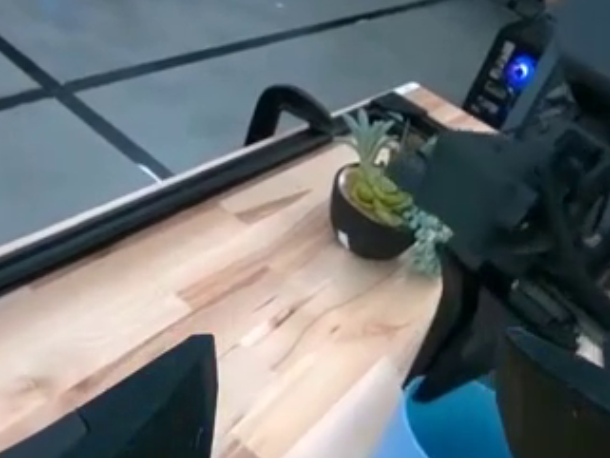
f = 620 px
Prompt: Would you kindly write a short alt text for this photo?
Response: A small potted plant sits on a wooden work surface beside dark robotic equipment, seen from a gripper's camera.

Prompt: Please tell me the depth of the spot at pixel (572, 289) as seen from the camera. (in millimeters)
Response: 262 mm

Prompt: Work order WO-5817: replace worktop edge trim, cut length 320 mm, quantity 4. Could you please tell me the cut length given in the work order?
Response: The cut length given in the work order is 320 mm.

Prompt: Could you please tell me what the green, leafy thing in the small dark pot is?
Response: A succulent arrangement

Prompt: What's the distance from my viewpoint to the plant located at (371, 204) in millimeters?
Response: 567 mm

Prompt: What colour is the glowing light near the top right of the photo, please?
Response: The glowing light is blue.

